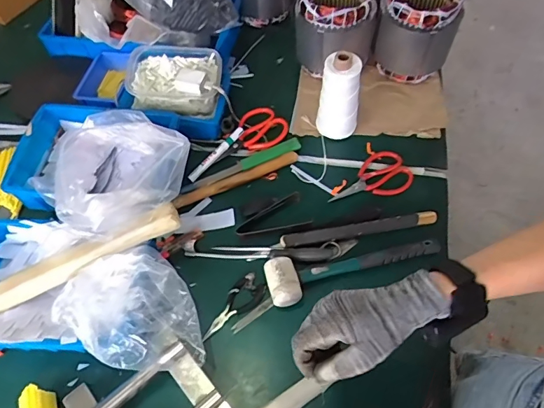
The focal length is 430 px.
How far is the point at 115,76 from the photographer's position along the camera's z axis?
91.3 cm

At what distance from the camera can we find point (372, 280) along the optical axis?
0.682 m

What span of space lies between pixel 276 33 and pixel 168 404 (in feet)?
2.580

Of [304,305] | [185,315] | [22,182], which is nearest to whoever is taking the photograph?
[185,315]

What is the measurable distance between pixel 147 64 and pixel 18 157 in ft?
0.927

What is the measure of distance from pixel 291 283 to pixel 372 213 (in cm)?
19.8

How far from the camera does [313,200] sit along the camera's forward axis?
0.757 metres

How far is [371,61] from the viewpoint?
35.46 inches

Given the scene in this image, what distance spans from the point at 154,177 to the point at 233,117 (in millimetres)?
231

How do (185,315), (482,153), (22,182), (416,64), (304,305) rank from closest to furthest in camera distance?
1. (185,315)
2. (304,305)
3. (22,182)
4. (416,64)
5. (482,153)

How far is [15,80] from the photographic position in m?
1.094

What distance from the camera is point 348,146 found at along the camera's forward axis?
0.819 metres

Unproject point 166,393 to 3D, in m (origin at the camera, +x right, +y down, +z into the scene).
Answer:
(-0.152, 0.274, 0.610)

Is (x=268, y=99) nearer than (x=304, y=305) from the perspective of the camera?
No

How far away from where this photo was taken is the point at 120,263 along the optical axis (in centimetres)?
64.6

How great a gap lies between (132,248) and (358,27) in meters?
0.550

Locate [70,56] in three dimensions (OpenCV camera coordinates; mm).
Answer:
(-437, -319, 948)

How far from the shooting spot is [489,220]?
147.9cm

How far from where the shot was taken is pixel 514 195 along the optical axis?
167.0 cm

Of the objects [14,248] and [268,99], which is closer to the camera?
[14,248]

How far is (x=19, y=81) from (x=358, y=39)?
842 mm

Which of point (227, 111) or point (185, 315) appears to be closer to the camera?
point (185, 315)

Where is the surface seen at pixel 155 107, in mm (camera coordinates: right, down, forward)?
(-215, -177, 800)
